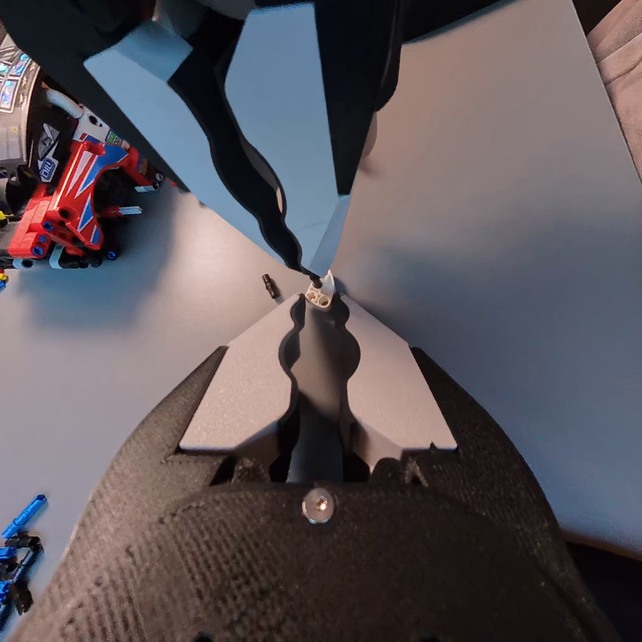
[INFO] lens-to-pale worktop at pixel (486, 312) distance: 5.5 inches
[INFO] the spot at (81, 486) camera depth: 6.0 inches
[INFO] the spot at (396, 344) observed depth: 3.8 inches
[INFO] depth to the spot at (594, 166): 6.0 inches
[INFO] camera distance the spot at (47, 366) minus the spot at (179, 34): 4.3 inches
[INFO] depth at the spot at (343, 262): 6.5 inches
[INFO] distance from camera to the spot at (307, 333): 6.1 inches
